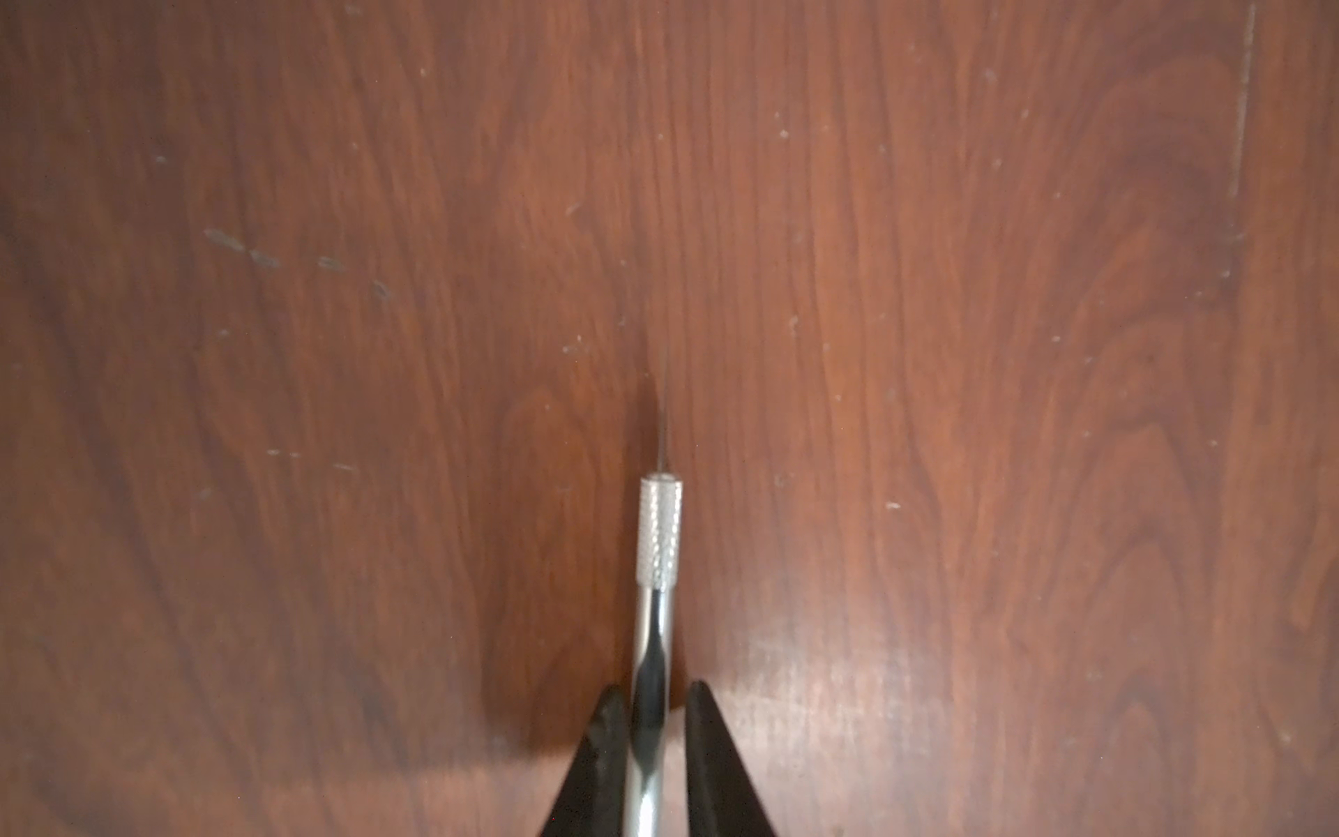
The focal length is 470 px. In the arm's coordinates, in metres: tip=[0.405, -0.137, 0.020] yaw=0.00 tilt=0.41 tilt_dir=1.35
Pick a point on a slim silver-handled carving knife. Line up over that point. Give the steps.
Slim silver-handled carving knife: at (657, 579)
Where the gripper would land: (659, 698)
Gap right in the picture ≈ -0.001 m
Gap up in the picture ≈ 0.023 m
Picture right, in the arm's axes = (cos(yaw), sin(yaw)) = (cos(0.00), sin(0.00)) = (1.000, 0.000)
Picture up, in the arm's axes = (-sin(yaw), cos(yaw)) = (0.000, 1.000)
Move = gap right × picture right + gap up × picture up = -0.001 × (1.000, 0.000) + 0.023 × (0.000, 1.000) = (-0.001, 0.023) m
Target = tip + move = (0.405, -0.137) + (-0.001, 0.023) = (0.404, -0.114) m
Distance to move = √((-0.001)² + 0.023²) = 0.023 m
Lined up to begin with (within 0.02 m)? 0.023 ≥ 0.02, so no
